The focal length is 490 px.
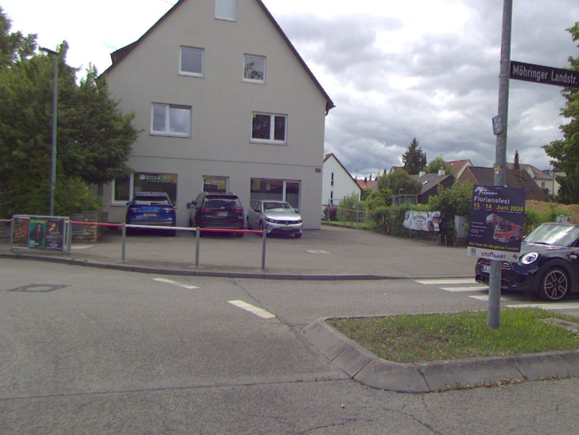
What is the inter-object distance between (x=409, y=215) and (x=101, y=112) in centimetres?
1334

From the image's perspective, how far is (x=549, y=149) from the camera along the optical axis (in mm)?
16242

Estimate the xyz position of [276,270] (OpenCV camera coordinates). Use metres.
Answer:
(-0.29, 1.14, 11.02)

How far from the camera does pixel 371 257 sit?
46.2ft

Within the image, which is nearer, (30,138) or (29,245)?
(29,245)

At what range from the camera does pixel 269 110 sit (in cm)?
2438

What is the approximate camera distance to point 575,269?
899 centimetres

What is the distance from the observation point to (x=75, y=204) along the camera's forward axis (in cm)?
1661

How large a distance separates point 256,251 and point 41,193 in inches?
314

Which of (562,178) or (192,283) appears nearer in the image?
(192,283)

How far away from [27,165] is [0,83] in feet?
9.73

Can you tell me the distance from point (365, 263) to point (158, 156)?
1367cm

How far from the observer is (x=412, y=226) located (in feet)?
70.7

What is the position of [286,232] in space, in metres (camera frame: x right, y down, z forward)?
(-0.12, 0.62, 20.59)

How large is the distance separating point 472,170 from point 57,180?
67.5 metres

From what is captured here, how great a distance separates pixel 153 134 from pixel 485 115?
1922 centimetres

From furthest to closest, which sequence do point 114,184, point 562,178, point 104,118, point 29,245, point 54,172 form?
point 562,178, point 114,184, point 104,118, point 54,172, point 29,245

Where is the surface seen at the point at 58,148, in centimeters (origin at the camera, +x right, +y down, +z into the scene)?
(-801, -230, 1721)

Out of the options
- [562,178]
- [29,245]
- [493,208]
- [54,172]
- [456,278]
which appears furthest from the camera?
[562,178]

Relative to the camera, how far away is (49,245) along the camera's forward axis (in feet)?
44.1

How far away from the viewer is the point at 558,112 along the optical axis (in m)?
15.7

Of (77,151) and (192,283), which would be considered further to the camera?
(77,151)

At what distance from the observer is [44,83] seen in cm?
1741
